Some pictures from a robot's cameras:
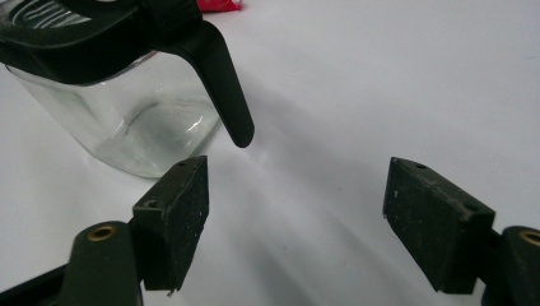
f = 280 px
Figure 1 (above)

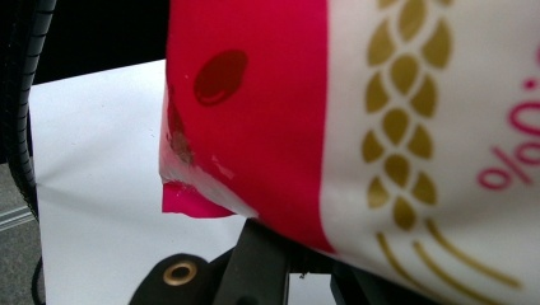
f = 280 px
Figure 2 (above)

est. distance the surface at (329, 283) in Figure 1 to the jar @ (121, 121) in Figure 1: 164 millimetres
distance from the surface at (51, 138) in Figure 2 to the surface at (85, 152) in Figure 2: 44 millimetres
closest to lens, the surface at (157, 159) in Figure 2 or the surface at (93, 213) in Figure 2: the surface at (93, 213) in Figure 2
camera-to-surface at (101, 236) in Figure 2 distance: 180 millimetres
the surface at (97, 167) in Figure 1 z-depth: 165 millimetres
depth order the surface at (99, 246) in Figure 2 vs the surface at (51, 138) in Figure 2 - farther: the surface at (51, 138) in Figure 2
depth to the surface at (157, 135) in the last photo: 262 millimetres
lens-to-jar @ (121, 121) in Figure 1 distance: 188 millimetres
